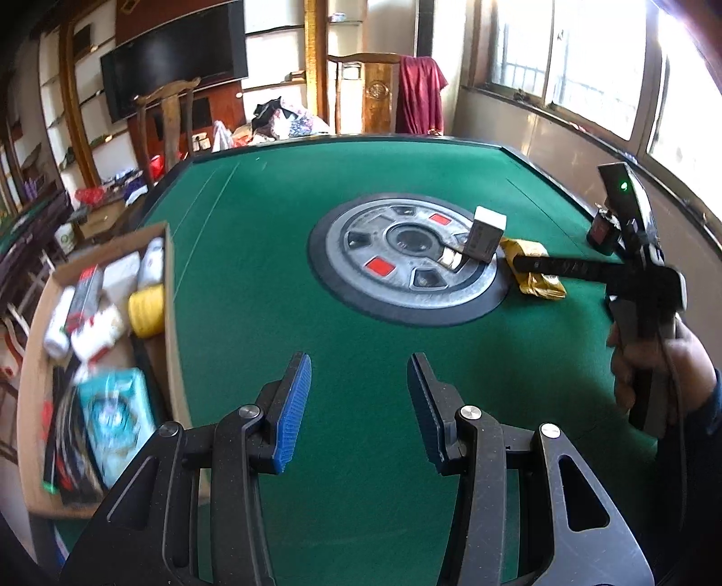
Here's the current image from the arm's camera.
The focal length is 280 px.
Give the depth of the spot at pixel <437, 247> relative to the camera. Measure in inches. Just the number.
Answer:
11.7
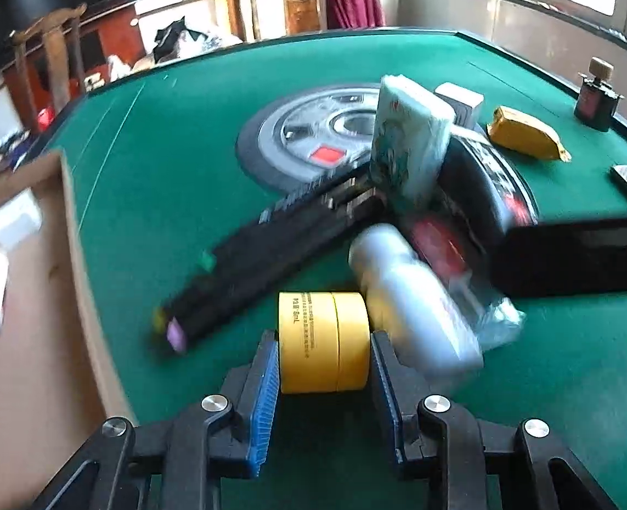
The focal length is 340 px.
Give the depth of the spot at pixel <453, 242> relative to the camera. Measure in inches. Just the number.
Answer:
6.2
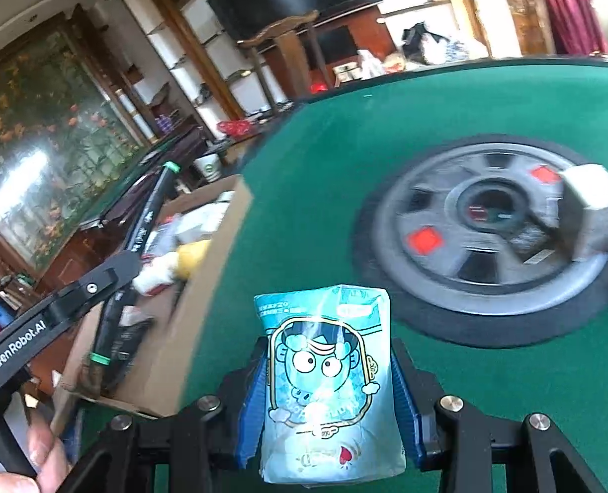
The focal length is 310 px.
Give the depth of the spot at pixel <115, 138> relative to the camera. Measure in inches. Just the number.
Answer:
106.0
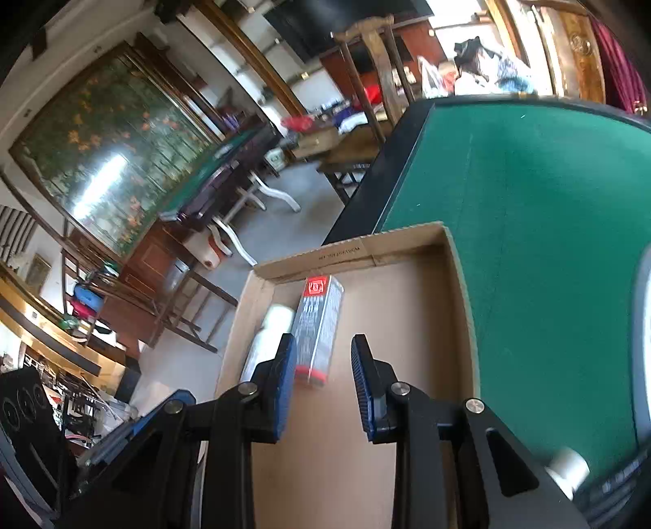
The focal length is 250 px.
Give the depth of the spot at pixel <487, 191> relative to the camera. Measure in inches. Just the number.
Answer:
8.8
